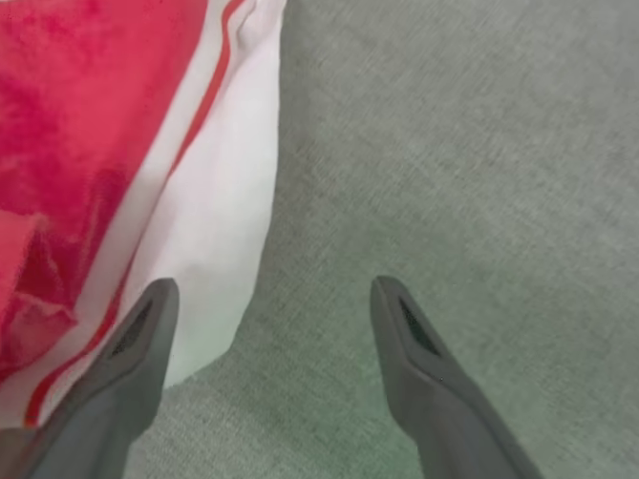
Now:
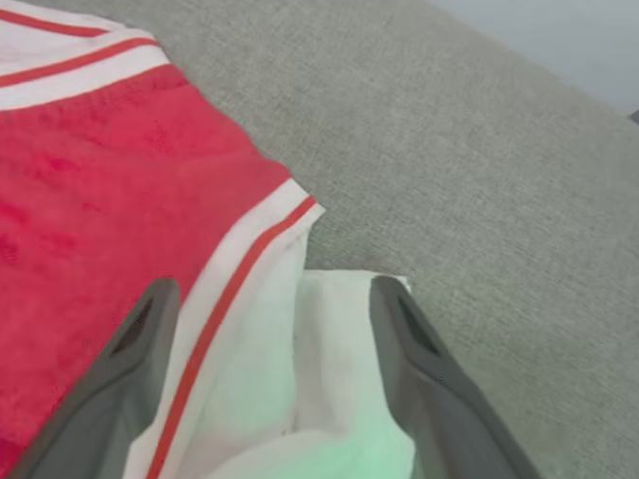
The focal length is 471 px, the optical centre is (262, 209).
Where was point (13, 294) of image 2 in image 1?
out of view
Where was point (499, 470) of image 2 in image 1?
on the gripper
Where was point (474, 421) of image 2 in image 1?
on the gripper
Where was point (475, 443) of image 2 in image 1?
on the gripper
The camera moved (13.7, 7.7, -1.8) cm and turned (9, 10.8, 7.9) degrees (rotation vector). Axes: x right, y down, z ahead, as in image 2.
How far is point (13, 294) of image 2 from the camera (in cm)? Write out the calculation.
In image 1: out of view, so can't triangulate
Estimated depth ≈ 15.4 cm
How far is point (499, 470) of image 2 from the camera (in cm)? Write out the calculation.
In image 1: it moves with the camera, so can't triangulate
Estimated depth ≈ 6.2 cm
